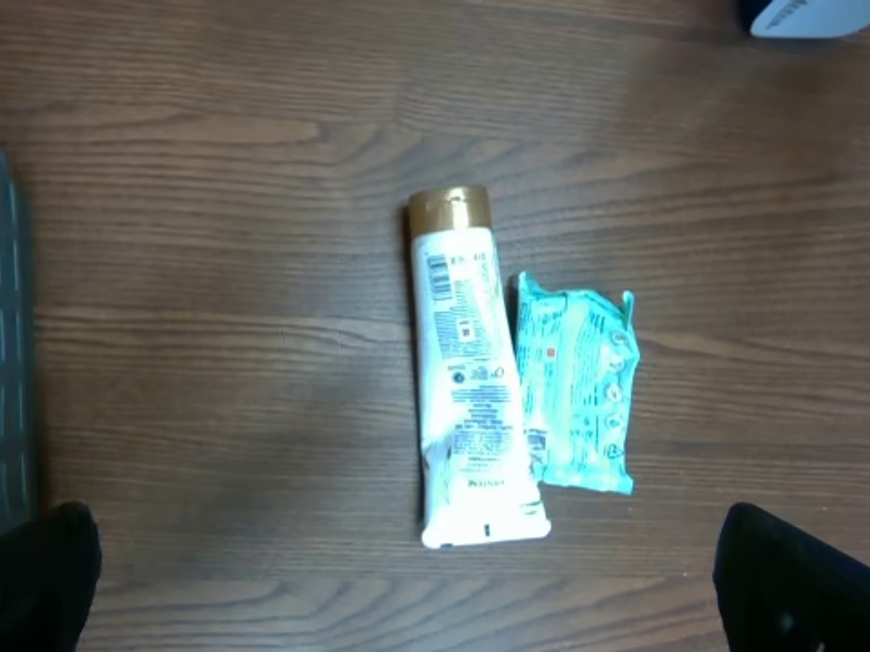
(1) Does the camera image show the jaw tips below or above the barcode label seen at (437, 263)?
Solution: In the camera image, the jaw tips are below the barcode label seen at (437, 263).
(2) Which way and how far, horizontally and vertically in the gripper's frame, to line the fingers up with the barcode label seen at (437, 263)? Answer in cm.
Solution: The alignment correction needed for the barcode label seen at (437, 263) in the gripper's own frame is 2.3 centimetres to the right and 4.1 centimetres down.
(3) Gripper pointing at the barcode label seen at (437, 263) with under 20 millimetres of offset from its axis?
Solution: No
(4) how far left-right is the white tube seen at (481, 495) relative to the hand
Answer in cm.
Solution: Roughly 4.9 centimetres to the right.
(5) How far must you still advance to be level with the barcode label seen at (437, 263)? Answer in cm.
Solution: 24.3 centimetres.
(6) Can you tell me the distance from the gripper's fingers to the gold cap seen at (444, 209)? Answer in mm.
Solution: The gold cap seen at (444, 209) is 259 millimetres away.
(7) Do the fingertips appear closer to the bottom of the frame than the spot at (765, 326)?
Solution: Yes.
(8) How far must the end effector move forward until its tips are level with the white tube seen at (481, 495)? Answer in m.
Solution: Around 0.192 metres forward.
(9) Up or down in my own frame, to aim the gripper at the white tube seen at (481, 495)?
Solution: In the end effector's frame, pointing straight at the white tube seen at (481, 495) requires the gripper to move down.
